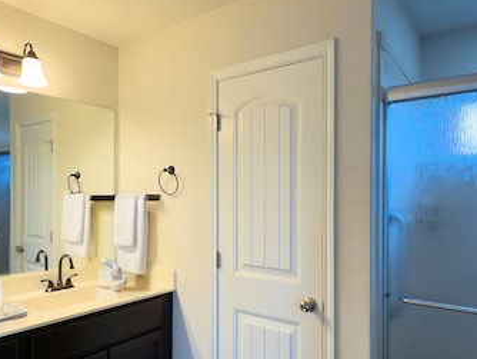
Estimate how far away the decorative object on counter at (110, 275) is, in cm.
223.0
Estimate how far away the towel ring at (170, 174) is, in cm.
219.9
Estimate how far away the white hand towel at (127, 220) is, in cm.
223.0
